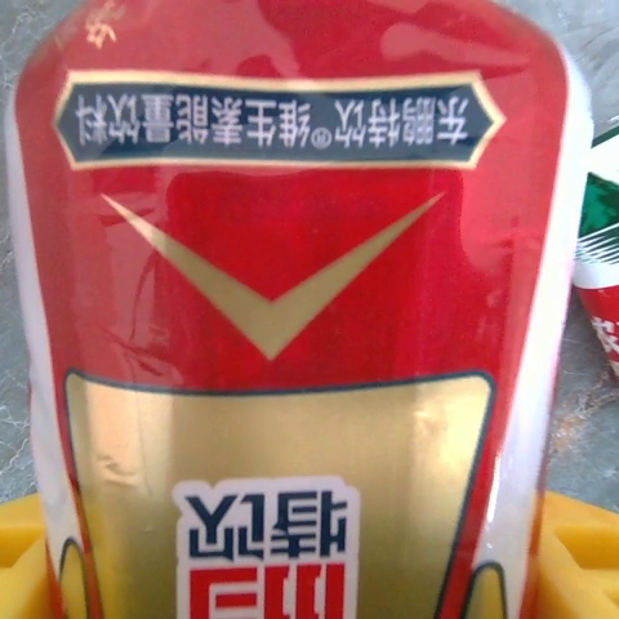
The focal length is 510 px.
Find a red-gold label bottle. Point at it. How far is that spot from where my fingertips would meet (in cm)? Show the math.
Where the fingertips would meet: at (292, 498), depth ~ 9.4 cm
Red-gold label bottle: at (297, 212), depth ~ 5.5 cm
Ahead = object depth - fingertip depth = 5.5 - 9.4 = -3.9 cm
Right of the fingertips ~ 0.0 cm
Down from the fingertips ~ -4.5 cm
Distance = sqrt(ahead**2 + right**2 + down**2) = sqrt((-3.9)**2 + 0.0**2 + (-4.5)**2) = 6.0 cm
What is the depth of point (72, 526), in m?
0.058
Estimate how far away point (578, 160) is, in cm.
6.0
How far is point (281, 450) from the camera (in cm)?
5.5
